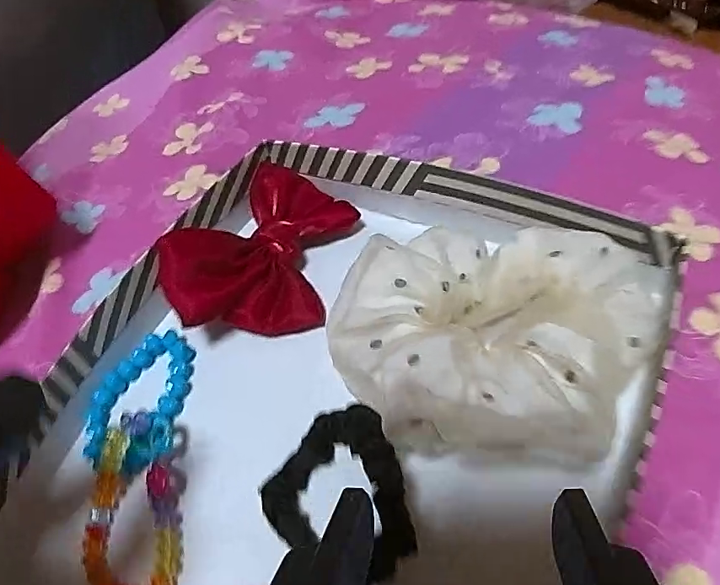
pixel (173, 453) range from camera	20.2 cm
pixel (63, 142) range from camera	44.1 cm
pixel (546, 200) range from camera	21.6 cm
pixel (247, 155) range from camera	27.6 cm
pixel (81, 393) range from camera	21.7 cm
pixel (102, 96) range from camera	47.9 cm
